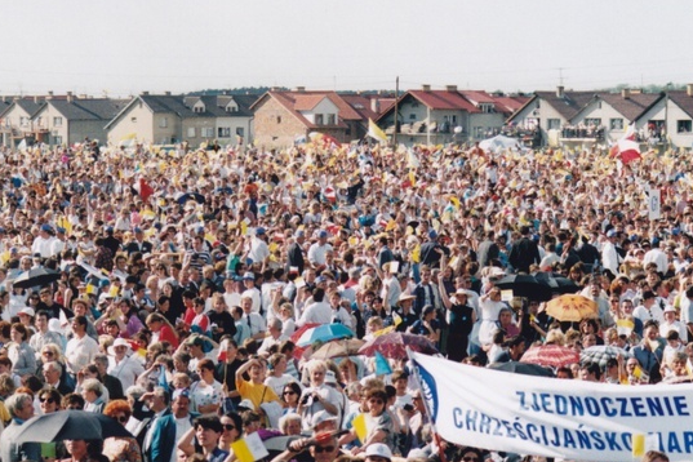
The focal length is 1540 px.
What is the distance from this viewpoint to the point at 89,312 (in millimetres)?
14822

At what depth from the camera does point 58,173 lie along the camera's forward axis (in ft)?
131

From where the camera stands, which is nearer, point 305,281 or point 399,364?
point 399,364

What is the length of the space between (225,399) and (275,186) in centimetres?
2540

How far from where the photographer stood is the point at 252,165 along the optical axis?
4176cm

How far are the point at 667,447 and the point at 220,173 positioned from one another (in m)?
32.0

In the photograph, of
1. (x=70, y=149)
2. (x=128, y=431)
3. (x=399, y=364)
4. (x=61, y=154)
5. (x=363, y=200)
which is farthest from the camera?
(x=70, y=149)

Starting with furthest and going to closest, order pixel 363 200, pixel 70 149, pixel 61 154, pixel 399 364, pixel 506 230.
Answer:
pixel 70 149 > pixel 61 154 > pixel 363 200 > pixel 506 230 > pixel 399 364

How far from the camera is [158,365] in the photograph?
1153 centimetres

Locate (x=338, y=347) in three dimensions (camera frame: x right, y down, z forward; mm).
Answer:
(-62, 941, 12437)

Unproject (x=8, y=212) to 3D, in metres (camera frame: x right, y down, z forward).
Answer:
(-6.45, -0.36, 29.47)

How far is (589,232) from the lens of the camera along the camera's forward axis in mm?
23996

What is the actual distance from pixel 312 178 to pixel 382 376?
27.7 m

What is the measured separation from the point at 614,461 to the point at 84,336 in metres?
6.03

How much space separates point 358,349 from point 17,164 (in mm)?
31615

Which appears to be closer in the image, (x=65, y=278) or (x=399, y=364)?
(x=399, y=364)

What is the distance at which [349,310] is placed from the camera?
1592cm

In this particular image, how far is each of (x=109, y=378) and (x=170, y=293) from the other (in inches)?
180

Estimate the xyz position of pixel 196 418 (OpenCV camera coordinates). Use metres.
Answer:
(-0.85, 1.07, 8.75)

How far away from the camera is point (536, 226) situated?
85.0 feet

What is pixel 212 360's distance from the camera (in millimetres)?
11231

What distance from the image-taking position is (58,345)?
13.0m

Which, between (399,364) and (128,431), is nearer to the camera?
(128,431)
